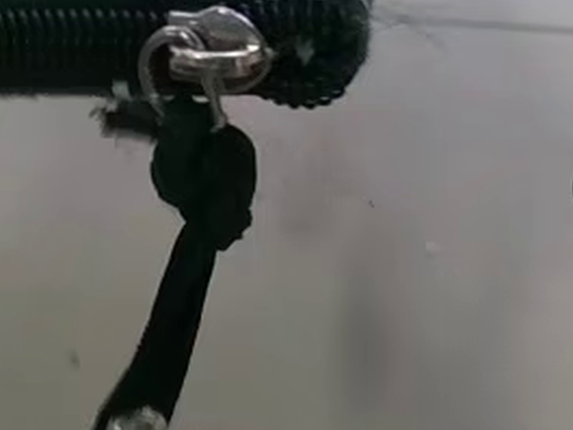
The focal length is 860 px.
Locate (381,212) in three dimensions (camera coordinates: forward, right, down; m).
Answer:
(0.173, 0.018, -0.001)

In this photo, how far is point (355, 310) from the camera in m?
0.16

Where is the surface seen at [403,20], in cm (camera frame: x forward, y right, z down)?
(19.6, 2.7, -4.5)

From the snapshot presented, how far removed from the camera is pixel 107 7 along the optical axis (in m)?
0.09

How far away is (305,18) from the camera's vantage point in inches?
3.27

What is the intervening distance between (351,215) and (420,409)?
0.132 feet

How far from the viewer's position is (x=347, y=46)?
85mm

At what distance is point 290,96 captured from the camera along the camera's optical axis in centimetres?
8.9

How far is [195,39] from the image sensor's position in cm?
8.3

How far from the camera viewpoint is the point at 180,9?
85mm

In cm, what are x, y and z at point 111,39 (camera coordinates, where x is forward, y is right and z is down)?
(8.7, -1.8, -1.8)

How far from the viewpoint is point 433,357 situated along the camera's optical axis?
0.16 m

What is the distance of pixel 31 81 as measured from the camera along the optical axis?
0.10 m
